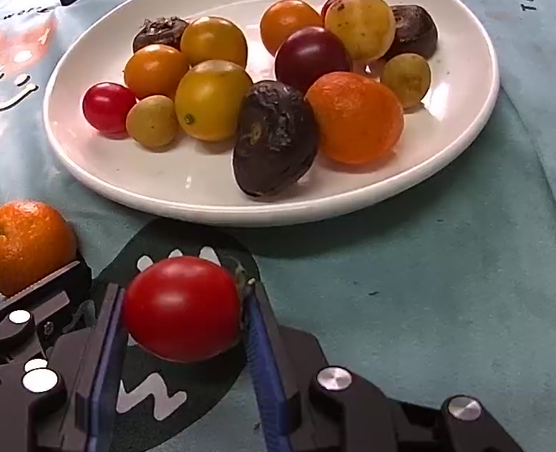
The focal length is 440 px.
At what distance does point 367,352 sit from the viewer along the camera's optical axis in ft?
0.496

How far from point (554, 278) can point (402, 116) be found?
95 mm

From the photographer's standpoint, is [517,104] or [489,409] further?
[517,104]

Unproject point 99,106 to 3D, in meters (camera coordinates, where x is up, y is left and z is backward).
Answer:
(0.063, 0.093, -0.211)

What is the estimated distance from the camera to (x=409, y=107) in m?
0.217

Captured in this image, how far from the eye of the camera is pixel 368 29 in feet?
0.685

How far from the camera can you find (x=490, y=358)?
14.2cm

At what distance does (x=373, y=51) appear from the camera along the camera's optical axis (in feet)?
0.707

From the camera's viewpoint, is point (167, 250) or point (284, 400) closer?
point (284, 400)

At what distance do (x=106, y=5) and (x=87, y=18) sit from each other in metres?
0.026

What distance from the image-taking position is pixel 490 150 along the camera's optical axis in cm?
19.6

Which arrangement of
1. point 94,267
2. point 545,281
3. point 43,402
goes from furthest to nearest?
point 94,267
point 545,281
point 43,402

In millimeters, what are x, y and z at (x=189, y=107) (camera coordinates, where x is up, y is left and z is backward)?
(54, 39, -192)

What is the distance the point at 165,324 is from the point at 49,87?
0.185 m

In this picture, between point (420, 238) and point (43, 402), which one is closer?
point (43, 402)

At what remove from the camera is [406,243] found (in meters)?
0.177

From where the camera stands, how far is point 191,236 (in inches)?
7.29

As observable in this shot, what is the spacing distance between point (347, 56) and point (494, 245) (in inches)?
4.41

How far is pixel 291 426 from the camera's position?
0.077m

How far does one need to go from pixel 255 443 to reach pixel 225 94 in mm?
145

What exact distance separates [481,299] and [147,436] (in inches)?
5.25

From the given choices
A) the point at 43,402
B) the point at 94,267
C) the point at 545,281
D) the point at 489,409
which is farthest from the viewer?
the point at 94,267

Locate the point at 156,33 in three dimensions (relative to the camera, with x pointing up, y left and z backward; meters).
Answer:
(0.122, 0.074, -0.252)
